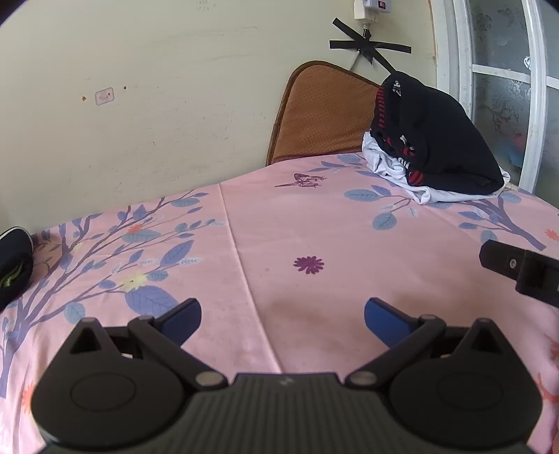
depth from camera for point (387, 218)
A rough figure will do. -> 30 centimeters
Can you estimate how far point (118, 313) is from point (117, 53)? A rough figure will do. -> 41 centimeters
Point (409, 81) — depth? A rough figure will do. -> 34 centimeters
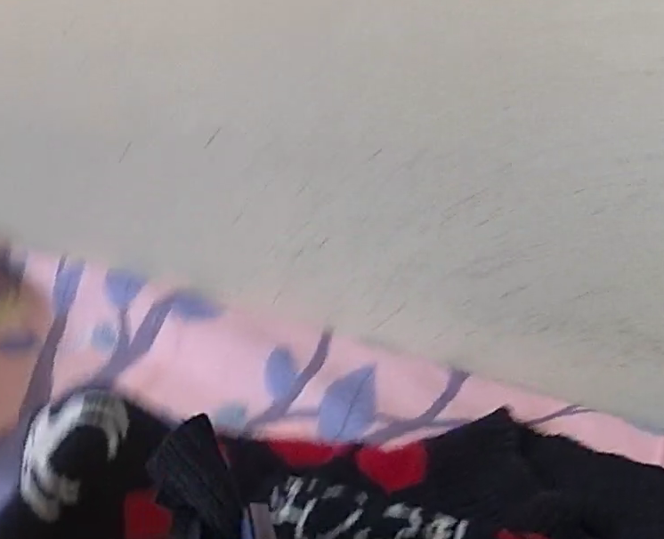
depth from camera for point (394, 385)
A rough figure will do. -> 31 centimeters
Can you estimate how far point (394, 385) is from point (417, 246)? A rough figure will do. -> 7 centimeters
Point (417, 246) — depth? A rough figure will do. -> 34 centimeters
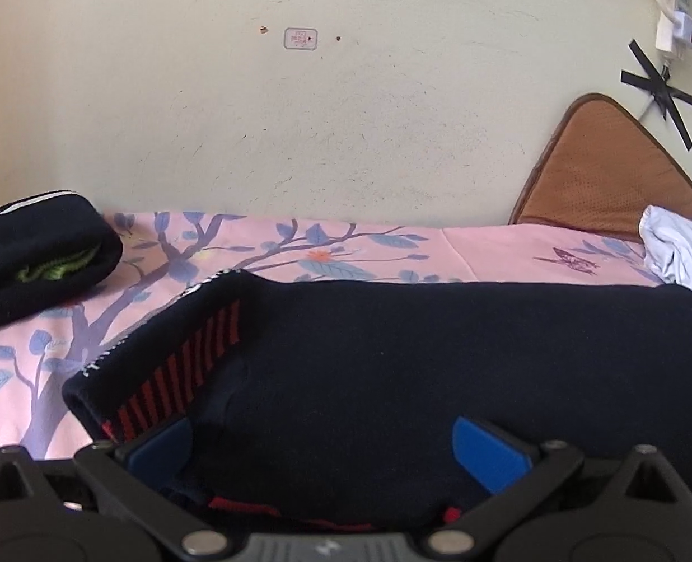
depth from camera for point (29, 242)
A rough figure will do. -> 27 centimeters
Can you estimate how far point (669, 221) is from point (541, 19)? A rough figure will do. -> 29 centimeters
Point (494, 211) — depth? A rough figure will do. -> 51 centimeters
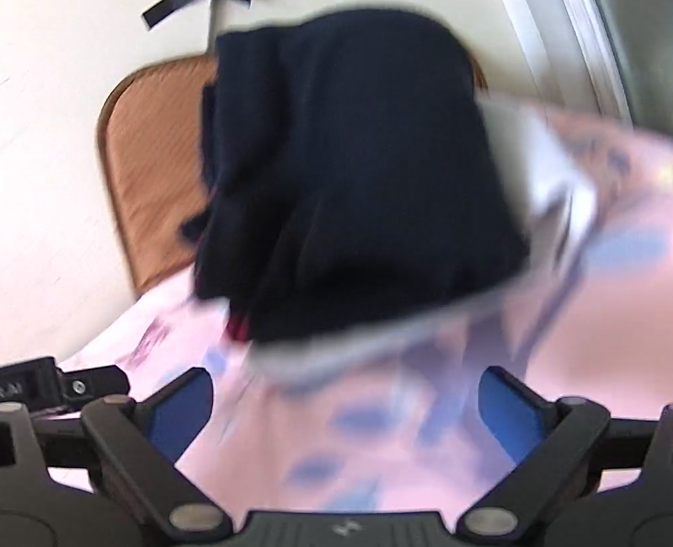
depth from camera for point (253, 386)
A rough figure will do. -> 28 centimeters
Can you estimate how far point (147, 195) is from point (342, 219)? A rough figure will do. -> 29 centimeters
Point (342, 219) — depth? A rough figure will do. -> 24 centimeters
